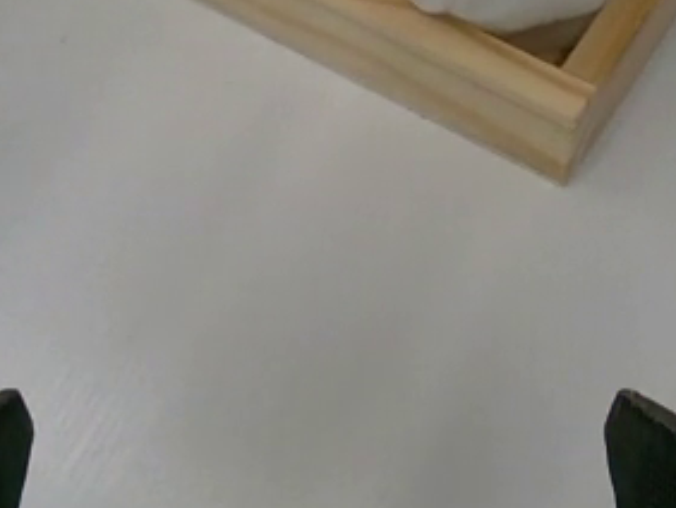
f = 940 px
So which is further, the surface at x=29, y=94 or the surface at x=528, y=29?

The surface at x=29, y=94

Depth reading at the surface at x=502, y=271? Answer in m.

~0.366 m

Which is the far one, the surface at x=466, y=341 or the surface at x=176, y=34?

The surface at x=176, y=34

